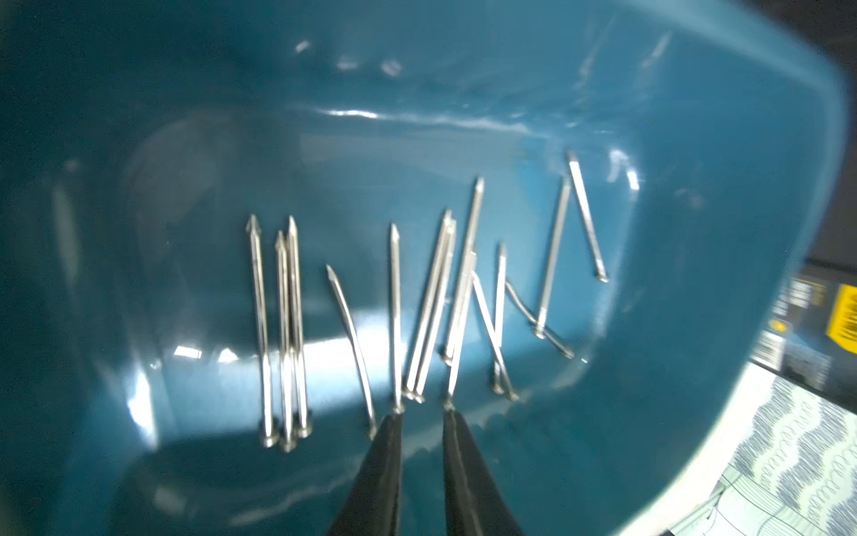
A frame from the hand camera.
Q1. how far is the hand from the nail near <572, 157> at the finger tips
Report lengths in inches.
A1. 4.7in

